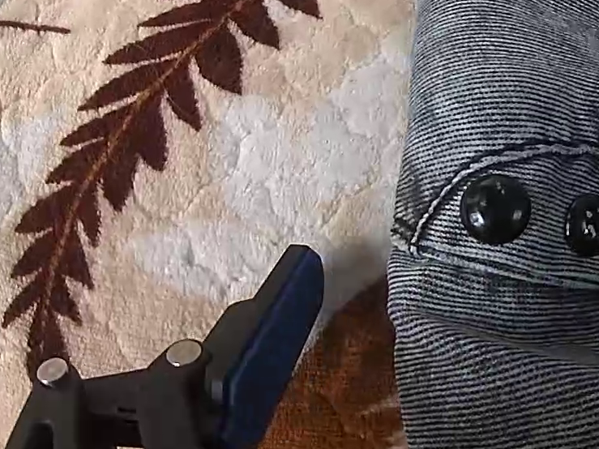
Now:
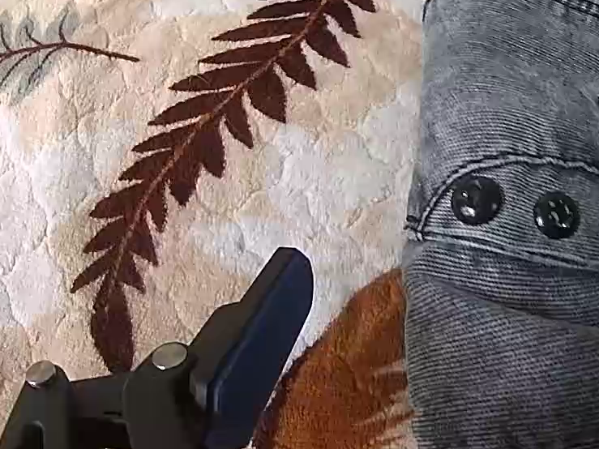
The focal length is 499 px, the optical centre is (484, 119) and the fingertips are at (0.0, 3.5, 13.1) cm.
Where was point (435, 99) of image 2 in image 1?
[434, 59]
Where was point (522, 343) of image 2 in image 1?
[555, 395]
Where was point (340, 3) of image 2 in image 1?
out of view
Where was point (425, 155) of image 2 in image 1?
[420, 138]
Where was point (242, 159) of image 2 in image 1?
[188, 145]
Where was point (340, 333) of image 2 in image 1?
[319, 365]
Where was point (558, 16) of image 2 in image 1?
out of view
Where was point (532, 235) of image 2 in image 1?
[562, 254]
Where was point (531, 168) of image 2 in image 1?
[564, 162]
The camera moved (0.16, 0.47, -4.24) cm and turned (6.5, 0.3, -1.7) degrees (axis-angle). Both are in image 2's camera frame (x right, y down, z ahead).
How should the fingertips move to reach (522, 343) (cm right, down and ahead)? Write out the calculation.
In image 1: (555, 395)
Lens distortion: too large to triangulate
Depth ≈ 11.5 cm
Right of the camera ≈ 1.0 cm
Down from the camera ≈ 5.6 cm
From the fingertips = (right, down, depth) - fingertips = (1.0, 5.6, 11.5) - (0.0, 3.5, 13.1) = (1.0, 2.1, -1.6) cm
Between the fingers? maybe
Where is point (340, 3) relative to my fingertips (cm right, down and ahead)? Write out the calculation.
In image 1: out of view, so can't triangulate
Depth ≈ 23.0 cm
Right of the camera ≈ -6.9 cm
Down from the camera ≈ -5.6 cm
From the fingertips = (right, down, depth) - fingertips = (-6.9, -5.6, 23.0) - (0.0, 3.5, 13.1) = (-6.9, -9.1, 9.9) cm
Between the fingers? no
